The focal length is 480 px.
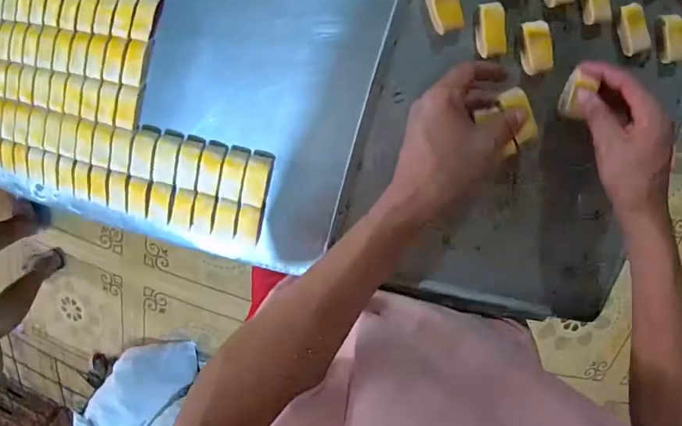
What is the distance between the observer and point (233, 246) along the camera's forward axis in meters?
0.517

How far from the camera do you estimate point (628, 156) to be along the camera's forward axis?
338 mm

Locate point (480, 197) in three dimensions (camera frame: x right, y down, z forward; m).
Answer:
(0.141, -0.016, 0.476)

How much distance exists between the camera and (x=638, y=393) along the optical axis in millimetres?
334

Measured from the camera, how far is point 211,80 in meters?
0.467

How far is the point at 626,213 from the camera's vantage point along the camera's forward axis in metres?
0.345

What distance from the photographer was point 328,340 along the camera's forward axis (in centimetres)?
35.6

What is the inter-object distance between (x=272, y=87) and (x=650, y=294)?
398mm

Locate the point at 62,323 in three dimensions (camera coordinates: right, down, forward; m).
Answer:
(-1.135, 0.439, 1.658)

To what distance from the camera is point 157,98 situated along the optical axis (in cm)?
48.2

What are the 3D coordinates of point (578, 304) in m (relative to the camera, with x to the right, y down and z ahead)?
(0.270, 0.109, 0.501)

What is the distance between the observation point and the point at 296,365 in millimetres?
337

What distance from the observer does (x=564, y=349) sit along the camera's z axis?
1442mm
